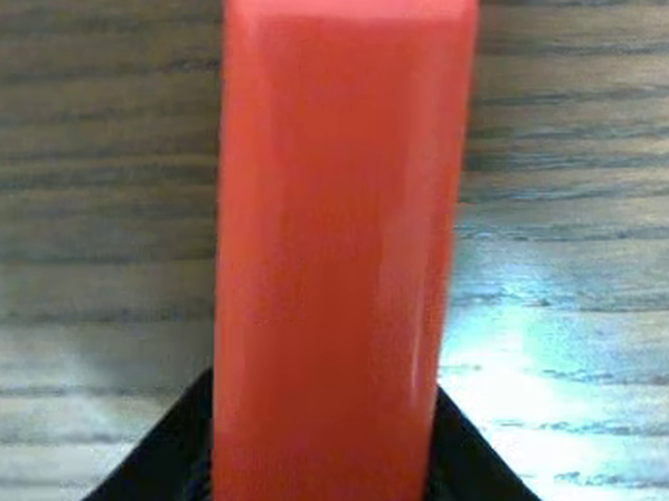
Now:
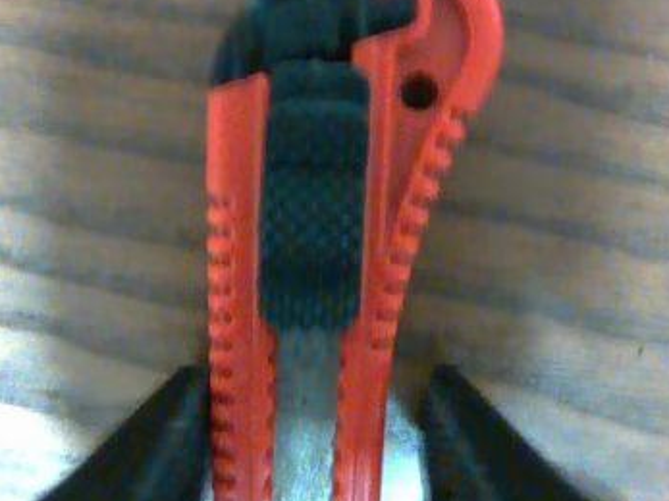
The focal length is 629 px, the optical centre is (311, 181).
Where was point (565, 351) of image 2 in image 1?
out of view
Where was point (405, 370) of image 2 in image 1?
out of view
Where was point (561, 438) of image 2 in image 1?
out of view
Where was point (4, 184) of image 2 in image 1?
out of view
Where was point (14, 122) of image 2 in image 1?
out of view
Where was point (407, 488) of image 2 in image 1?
out of view
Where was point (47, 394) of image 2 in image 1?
out of view
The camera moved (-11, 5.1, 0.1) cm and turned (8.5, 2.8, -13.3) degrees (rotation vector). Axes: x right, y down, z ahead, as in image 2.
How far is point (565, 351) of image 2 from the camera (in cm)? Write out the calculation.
Match in image 1: out of view, so can't triangulate
Estimated depth ~ 9.6 cm
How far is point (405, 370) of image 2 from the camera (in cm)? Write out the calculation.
Match in image 1: out of view, so can't triangulate
Estimated depth ~ 9.7 cm
